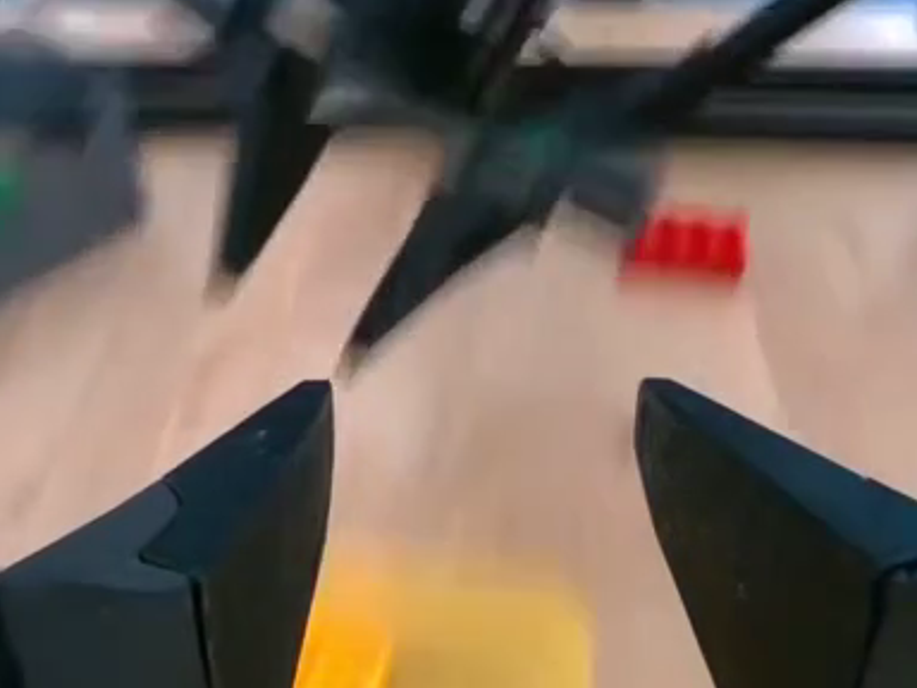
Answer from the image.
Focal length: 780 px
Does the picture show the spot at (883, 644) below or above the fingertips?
Below
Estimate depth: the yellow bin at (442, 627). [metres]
Approx. 0.254m
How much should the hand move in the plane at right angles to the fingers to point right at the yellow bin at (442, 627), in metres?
Left by 0.000m and down by 0.134m
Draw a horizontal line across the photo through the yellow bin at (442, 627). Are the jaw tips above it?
Yes
